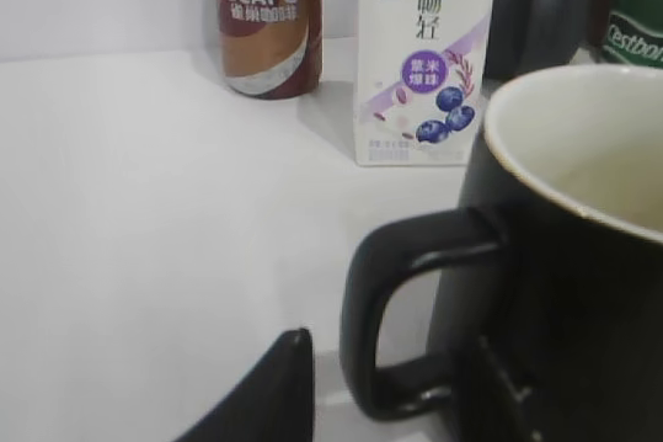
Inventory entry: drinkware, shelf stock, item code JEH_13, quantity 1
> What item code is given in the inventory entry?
The item code given is JEH_13.
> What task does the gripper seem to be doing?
Reaching for a mug's handle
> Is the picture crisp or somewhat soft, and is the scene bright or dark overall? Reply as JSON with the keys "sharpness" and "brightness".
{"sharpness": "somewhat soft", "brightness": "bright"}
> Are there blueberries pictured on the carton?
Yes, there are.
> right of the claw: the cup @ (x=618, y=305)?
yes
